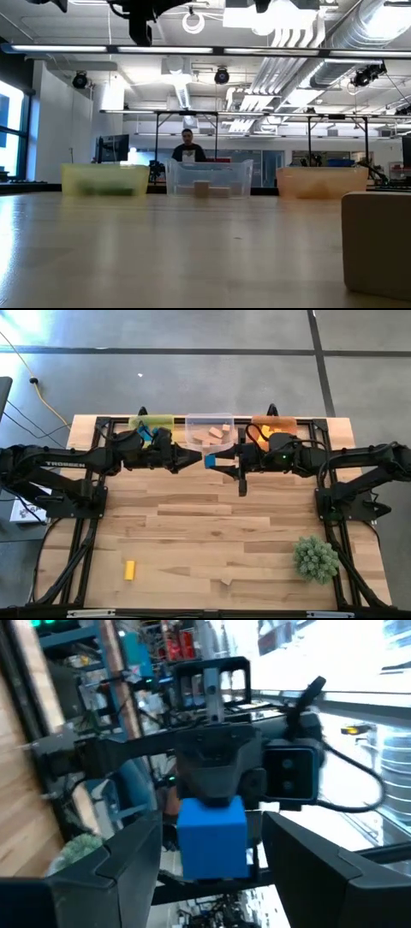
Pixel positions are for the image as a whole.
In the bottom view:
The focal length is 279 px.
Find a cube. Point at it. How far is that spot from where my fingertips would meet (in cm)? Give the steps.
Where the fingertips would meet: at (217, 825), depth ≈ 11.0 cm
Cube: at (211, 836), depth ≈ 12.1 cm
Ahead = object depth − fingertip depth = 12.1 − 11.0 = 1.1 cm
Right of the fingertips ≈ -0.2 cm
Down from the fingertips ≈ 0.7 cm
Straight-line distance = √(ahead² + right² + down²) = √(1.1² + (-0.2)² + 0.7²) = 1.3 cm
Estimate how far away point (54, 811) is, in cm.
59.7
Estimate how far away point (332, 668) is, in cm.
304.3
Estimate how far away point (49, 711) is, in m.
0.644
